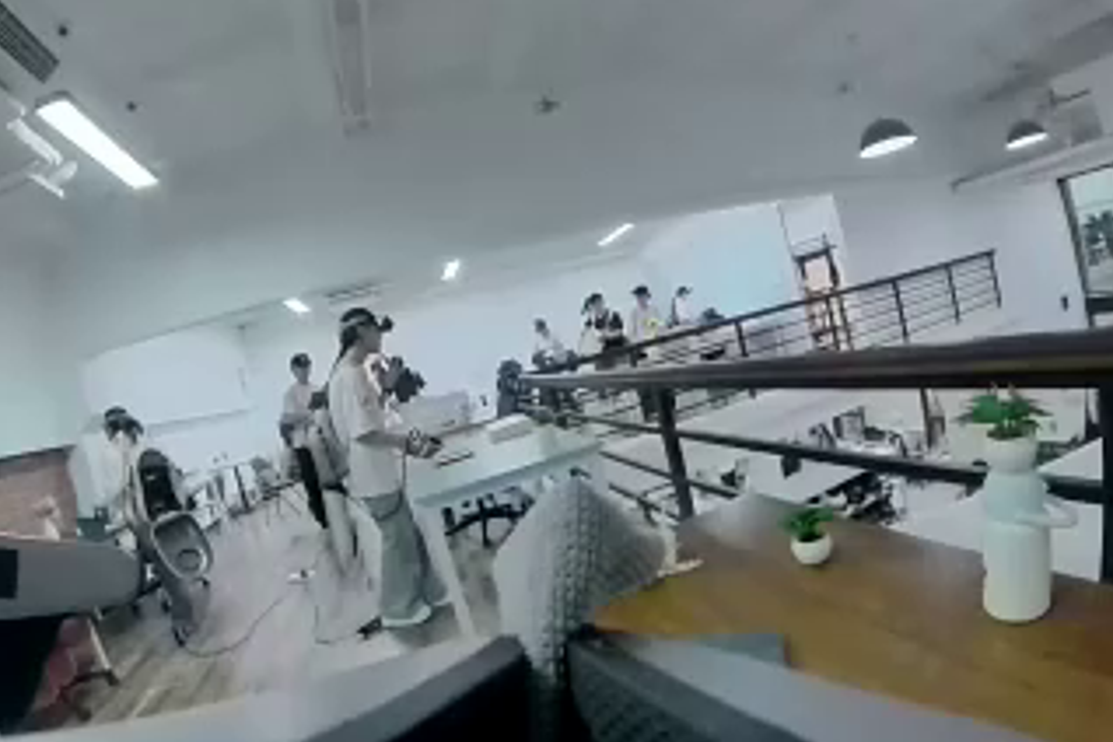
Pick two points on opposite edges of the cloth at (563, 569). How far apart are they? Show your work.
Actual span ≈ 2.3 cm
Opposite edges: (519, 527), (602, 607)
Apparent span = √((602 - 519)² + (607 - 527)²) = 115 px
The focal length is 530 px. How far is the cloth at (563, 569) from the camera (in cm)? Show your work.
Distance = focal length × actual span / apparent span = 530 × 2.3 / 115 = 10.6 cm
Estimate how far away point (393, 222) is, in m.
3.976
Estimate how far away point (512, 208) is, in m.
4.101
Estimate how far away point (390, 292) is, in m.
4.744
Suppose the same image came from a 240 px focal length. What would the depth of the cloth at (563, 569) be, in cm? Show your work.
Distance = focal length × actual span / apparent span = 240 × 2.3 / 115 = 4.8 cm
